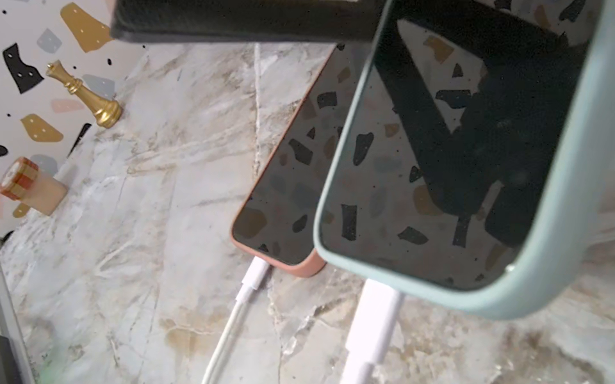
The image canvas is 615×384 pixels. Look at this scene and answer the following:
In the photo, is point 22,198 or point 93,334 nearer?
point 93,334

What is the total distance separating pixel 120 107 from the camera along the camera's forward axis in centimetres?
49.1

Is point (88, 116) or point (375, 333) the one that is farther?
point (88, 116)

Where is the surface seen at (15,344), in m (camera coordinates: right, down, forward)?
(-0.235, 0.118, 0.362)

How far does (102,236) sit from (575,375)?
353mm

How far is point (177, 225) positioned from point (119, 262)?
60 millimetres

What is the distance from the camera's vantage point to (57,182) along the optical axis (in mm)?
471

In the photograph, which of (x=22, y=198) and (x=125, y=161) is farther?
(x=22, y=198)

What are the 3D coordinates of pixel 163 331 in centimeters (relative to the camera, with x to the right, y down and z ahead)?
(-8.4, 7.8, 25.5)

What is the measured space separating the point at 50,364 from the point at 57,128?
33.1cm

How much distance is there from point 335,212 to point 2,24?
55.4 centimetres

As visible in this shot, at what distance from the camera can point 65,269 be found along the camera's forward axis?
37.9 centimetres

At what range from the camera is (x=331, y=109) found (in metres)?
0.254

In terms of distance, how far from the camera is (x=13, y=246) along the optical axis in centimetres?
48.3

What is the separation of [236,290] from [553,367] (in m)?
0.163

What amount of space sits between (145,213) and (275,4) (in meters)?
0.263

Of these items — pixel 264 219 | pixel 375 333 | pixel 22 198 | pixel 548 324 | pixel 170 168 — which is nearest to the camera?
pixel 375 333

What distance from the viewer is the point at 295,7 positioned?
11.9 centimetres

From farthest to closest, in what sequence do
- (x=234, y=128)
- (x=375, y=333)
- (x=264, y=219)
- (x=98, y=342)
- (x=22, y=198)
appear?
(x=22, y=198) → (x=234, y=128) → (x=98, y=342) → (x=264, y=219) → (x=375, y=333)

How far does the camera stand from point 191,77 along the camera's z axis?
0.428 metres

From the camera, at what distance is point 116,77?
0.591m

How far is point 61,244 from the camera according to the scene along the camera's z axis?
0.411 metres

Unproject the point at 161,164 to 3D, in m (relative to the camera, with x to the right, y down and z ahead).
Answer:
(-0.115, -0.017, 0.371)
